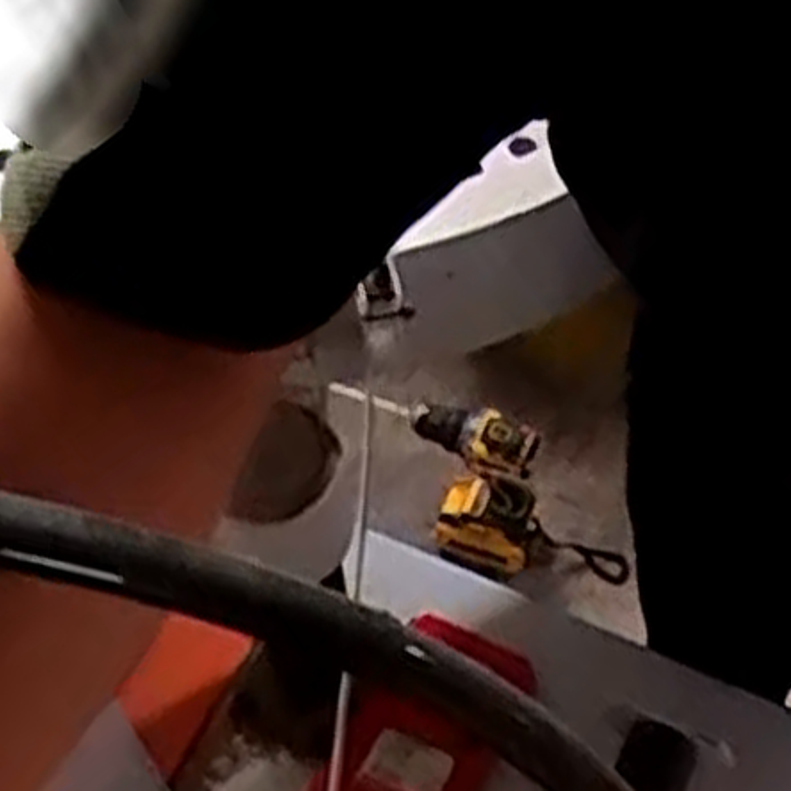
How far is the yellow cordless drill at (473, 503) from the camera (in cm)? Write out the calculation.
Edges: (357, 539), (552, 539)
True size ≈ 22.7 cm
Apparent size = 552 − 357 = 195 px
Focal length ≈ 1350 px
Depth = focal length × true size / apparent size = 1350 × 22.7 / 195 = 157.2 cm
